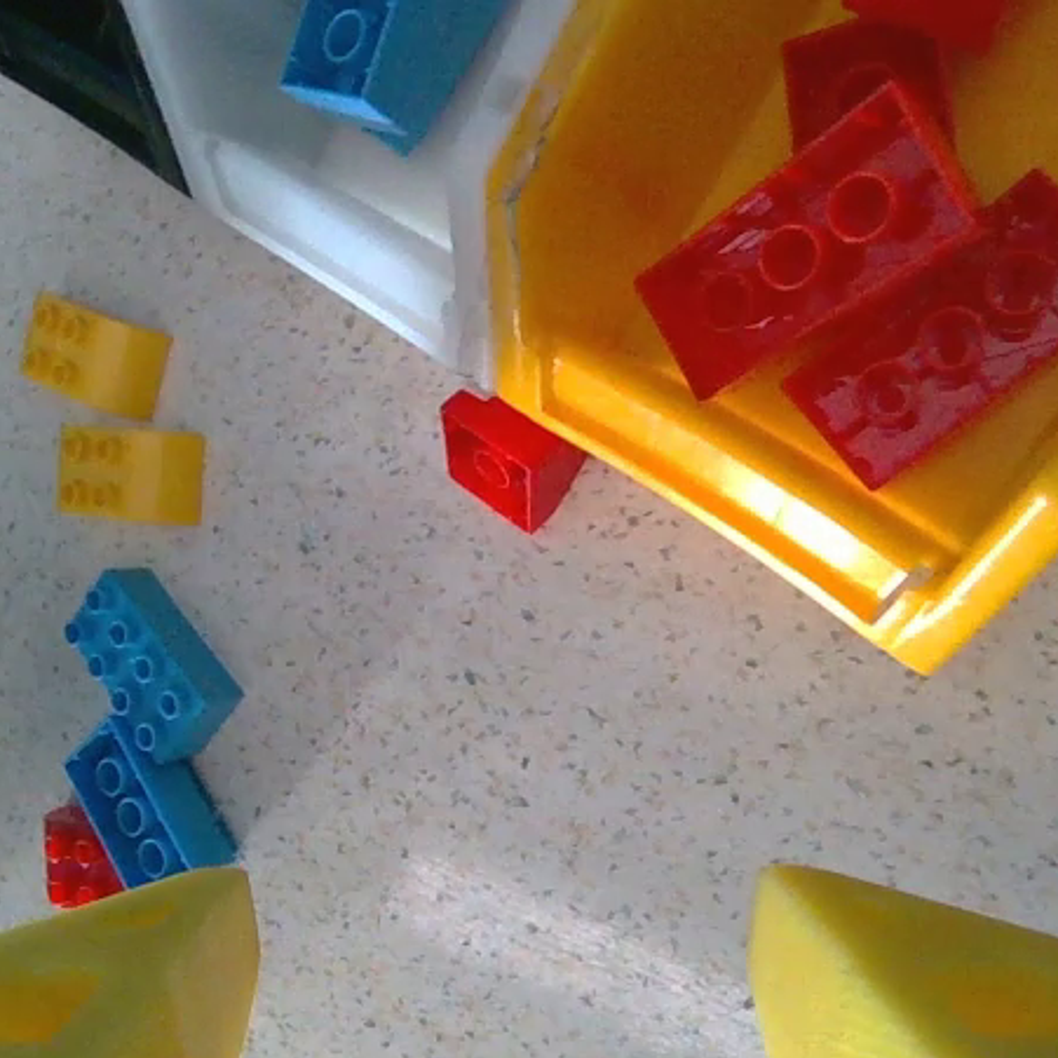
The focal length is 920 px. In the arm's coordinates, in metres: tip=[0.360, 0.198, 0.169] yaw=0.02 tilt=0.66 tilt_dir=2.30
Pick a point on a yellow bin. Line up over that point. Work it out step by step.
Yellow bin: at (653, 118)
Where the gripper would land: (776, 720)
Offset right in the image ≈ -0.012 m
Offset up in the image ≈ 0.130 m
Image right, in the arm's axes = (cos(yaw), sin(yaw)) = (cos(0.02), sin(0.02)) = (1.000, 0.020)
Image up, in the arm's axes = (-sin(yaw), cos(yaw)) = (-0.020, 1.000)
Move = offset right · image right + offset up · image up = -0.012 · (1.000, 0.020) + 0.130 · (-0.020, 1.000) = (-0.015, 0.130) m
Target = tip + move = (0.360, 0.198) + (-0.015, 0.130) = (0.345, 0.328) m
Length of the move = √((-0.015)² + 0.130²) = 0.131 m
Lined up to begin with (within 0.02 m)? 0.131 ≥ 0.02, so no
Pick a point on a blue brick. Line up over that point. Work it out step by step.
Blue brick: at (167, 681)
Where the gripper would land: (776, 720)
Offset right in the image ≈ -0.192 m
Offset up in the image ≈ 0.004 m
Image right, in the arm's axes = (cos(yaw), sin(yaw)) = (cos(0.02), sin(0.02)) = (1.000, 0.020)
Image up, in the arm's axes = (-sin(yaw), cos(yaw)) = (-0.020, 1.000)
Move = offset right · image right + offset up · image up = -0.192 · (1.000, 0.020) + 0.004 · (-0.020, 1.000) = (-0.192, 0.000) m
Target = tip + move = (0.360, 0.198) + (-0.192, 0.000) = (0.168, 0.198) m
Length of the move = √((-0.192)² + 0.000²) = 0.192 m
Lined up to begin with (within 0.02 m)? 0.192 ≥ 0.02, so no
